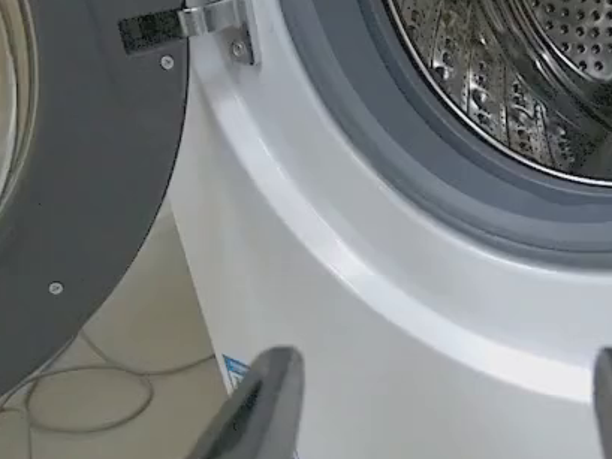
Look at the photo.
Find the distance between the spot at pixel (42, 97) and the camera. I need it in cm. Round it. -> approx. 45 cm
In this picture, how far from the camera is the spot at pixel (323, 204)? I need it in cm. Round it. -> approx. 51 cm
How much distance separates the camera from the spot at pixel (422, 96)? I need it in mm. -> approx. 490 mm
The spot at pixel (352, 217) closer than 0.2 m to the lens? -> no
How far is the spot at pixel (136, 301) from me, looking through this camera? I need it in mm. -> approx. 1082 mm
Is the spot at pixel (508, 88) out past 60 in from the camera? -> no
